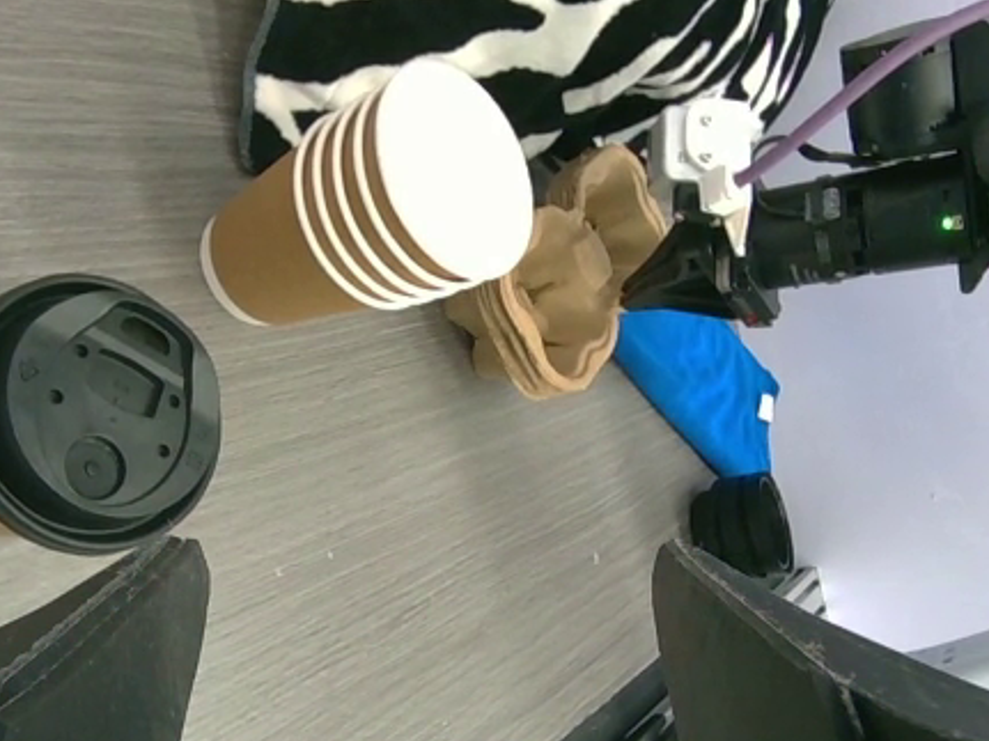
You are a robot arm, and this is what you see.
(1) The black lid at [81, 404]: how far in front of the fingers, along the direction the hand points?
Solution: 0.100 m.
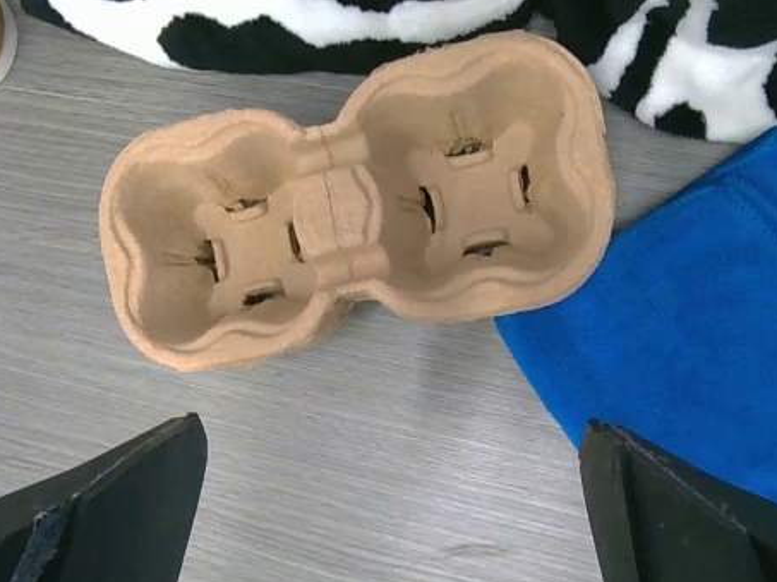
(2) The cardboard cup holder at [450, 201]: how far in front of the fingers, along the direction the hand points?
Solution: 0.166 m.
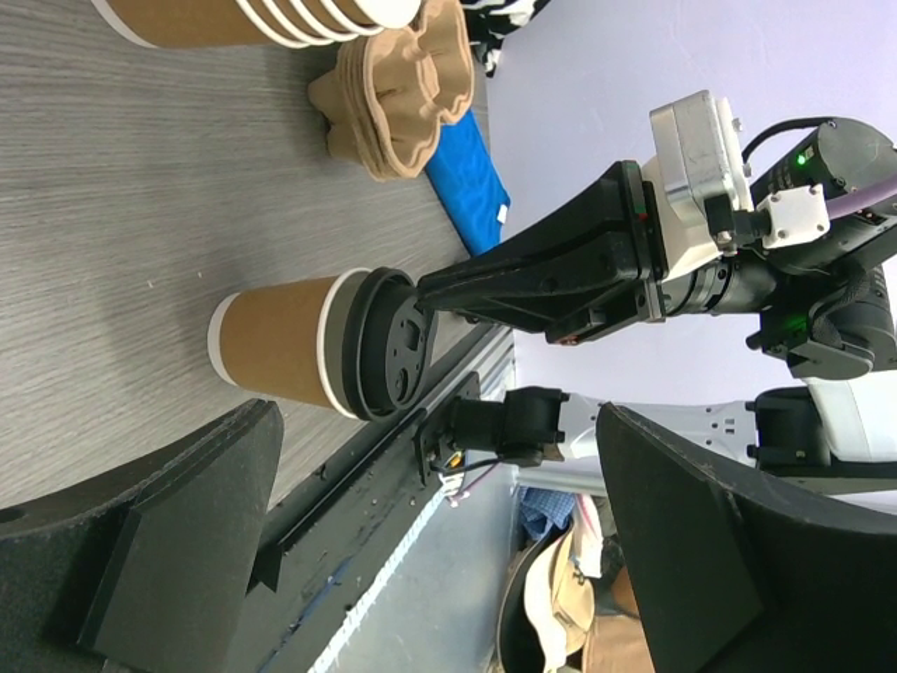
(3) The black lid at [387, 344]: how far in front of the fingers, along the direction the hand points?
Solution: 0.099 m.
